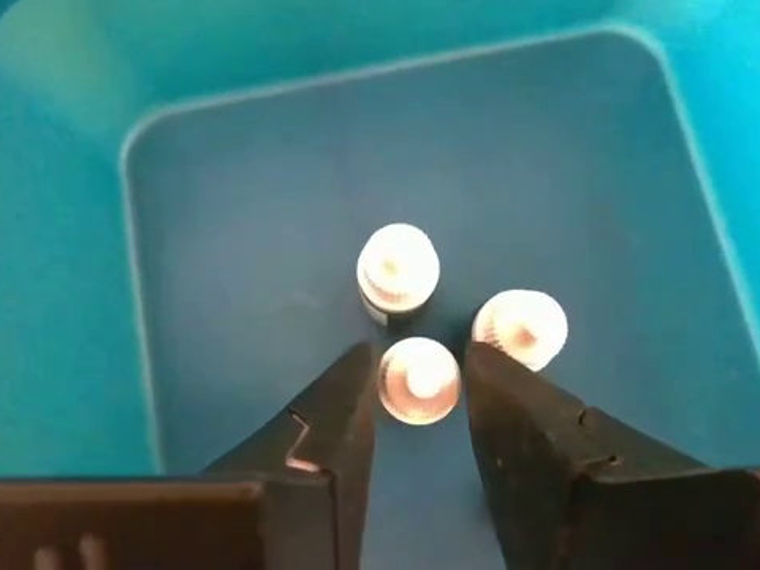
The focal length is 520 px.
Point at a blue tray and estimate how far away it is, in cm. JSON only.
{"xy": [35, 238], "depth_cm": 11.2}
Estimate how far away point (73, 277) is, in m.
0.122
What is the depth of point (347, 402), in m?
0.077
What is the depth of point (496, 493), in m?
0.087
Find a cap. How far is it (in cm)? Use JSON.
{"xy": [420, 382], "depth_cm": 9.9}
